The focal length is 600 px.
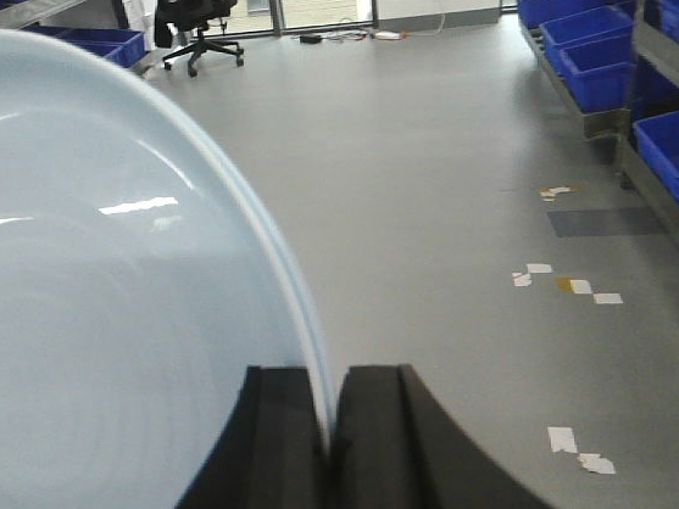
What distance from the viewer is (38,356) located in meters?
0.156

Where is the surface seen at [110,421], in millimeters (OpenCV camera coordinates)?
(-57, 42, 150)

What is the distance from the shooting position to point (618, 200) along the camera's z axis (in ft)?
6.943

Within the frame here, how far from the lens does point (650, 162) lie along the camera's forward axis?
1902 millimetres

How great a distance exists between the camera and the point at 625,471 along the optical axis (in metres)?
1.223

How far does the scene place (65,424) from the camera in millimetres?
154

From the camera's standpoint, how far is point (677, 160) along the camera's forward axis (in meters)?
1.935

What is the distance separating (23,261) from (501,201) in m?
2.172

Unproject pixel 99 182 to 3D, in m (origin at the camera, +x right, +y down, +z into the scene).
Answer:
(-0.059, -0.018, 0.146)

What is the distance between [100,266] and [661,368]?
1544mm

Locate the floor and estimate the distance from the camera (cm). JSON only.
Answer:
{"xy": [424, 156], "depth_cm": 262.4}

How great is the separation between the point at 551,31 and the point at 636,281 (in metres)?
1.606

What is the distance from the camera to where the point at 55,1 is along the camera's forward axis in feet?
9.710

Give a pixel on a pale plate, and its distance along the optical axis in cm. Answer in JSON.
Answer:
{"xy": [96, 315], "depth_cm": 14.9}

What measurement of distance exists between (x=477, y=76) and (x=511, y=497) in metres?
3.670

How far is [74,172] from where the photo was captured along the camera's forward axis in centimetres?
14.8

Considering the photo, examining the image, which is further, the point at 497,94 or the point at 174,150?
the point at 497,94

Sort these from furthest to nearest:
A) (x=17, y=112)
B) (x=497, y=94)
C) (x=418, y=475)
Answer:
1. (x=497, y=94)
2. (x=17, y=112)
3. (x=418, y=475)

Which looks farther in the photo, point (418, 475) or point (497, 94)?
point (497, 94)
